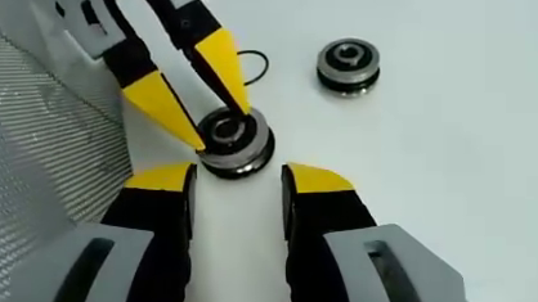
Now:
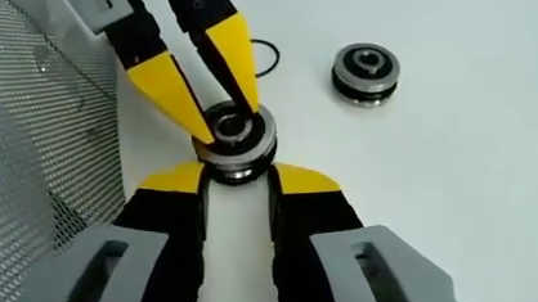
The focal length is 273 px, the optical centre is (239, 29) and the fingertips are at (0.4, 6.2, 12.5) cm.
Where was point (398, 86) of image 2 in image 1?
[381, 73]
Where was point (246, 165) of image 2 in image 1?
[241, 163]
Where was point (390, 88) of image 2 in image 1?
[373, 75]
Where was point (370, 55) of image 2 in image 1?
[349, 49]
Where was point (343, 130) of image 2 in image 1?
[331, 121]
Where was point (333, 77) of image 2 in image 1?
[318, 74]
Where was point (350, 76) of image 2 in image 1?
[333, 71]
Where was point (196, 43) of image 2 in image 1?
[189, 57]
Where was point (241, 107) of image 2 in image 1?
[234, 111]
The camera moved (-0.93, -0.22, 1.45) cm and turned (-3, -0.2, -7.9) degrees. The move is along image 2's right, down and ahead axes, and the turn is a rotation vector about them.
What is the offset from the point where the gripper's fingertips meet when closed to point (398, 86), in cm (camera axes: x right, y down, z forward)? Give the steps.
In image 1: (381, 73)
Lens distortion: too large to triangulate
Depth ≈ 15.2 cm
Right of the camera ≈ 10.3 cm
Down from the camera ≈ 3.7 cm
From the fingertips = (right, down, depth) - fingertips = (10.3, 3.7, 15.2) - (0.4, 6.2, 12.5) = (9.9, -2.5, 2.7) cm
Between the fingers? no
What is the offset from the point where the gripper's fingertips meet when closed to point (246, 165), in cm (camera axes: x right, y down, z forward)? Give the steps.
In image 1: (241, 163)
Lens distortion: large, but it has little effect on this depth
Corrected for the turn = (241, 163) rotated by (3, 0.2, 7.9) degrees = (225, 145)
Parallax in x = 225 - 246 = -21 px
Pixels from centre = 225 - 239 = -14 px
Depth = (focal length * move right - pixels from centre * move ahead) / parallax = (273 * (-0.93) - (-14) * 1.45) / (-21) = (-253.89 - (-20.3)) / (-21) = -233.59 / (-21) = 11.1 cm
Right of the camera ≈ 0.3 cm
Down from the camera ≈ 6.1 cm
From the fingertips = (right, down, depth) - fingertips = (0.3, 6.1, 11.1) - (0.4, 6.2, 12.5) = (-0.1, -0.1, -1.4) cm
Between the fingers? yes
